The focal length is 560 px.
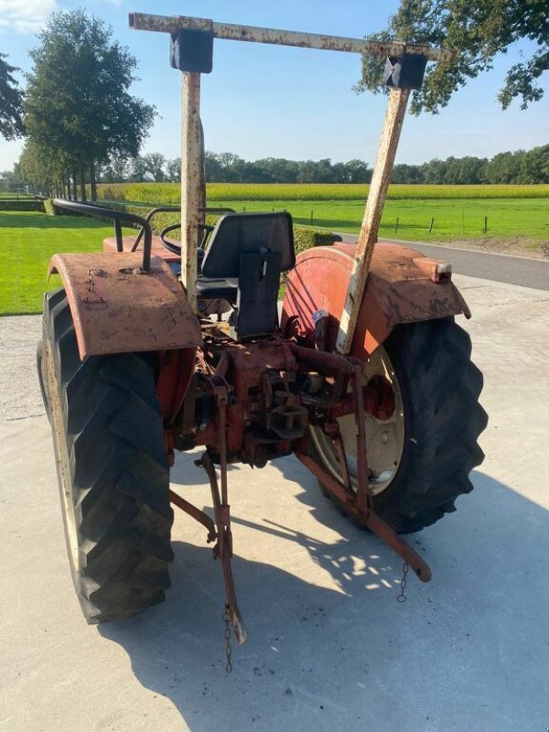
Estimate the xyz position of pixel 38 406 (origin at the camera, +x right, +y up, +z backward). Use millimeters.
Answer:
(-1971, -341, -4688)

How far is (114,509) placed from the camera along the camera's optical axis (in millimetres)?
2070

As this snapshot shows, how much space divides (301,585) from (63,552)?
4.08 feet

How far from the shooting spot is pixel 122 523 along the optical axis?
2078 millimetres

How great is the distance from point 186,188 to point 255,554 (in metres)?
1.91

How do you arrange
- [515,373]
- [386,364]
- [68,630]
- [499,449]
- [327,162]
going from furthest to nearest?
[327,162] > [515,373] > [499,449] > [386,364] > [68,630]

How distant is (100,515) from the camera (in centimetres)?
207

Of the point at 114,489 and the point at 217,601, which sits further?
the point at 217,601

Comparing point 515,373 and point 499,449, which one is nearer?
point 499,449

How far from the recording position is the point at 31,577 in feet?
8.91

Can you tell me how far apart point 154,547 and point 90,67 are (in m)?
41.8

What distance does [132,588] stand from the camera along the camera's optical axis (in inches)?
88.0

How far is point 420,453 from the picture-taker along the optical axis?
104 inches

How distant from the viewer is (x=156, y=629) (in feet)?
8.09

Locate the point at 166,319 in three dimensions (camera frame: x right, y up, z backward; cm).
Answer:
(-40, 17, -208)

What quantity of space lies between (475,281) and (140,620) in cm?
1121

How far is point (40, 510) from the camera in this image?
128 inches

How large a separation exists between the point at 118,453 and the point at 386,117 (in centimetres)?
163

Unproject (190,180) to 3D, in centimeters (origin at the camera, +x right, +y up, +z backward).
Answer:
(-30, 66, -199)

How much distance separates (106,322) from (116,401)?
290 millimetres

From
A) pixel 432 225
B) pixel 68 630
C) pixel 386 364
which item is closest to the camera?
pixel 68 630

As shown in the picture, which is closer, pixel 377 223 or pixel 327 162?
pixel 377 223

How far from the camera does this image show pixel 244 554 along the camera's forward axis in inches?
117
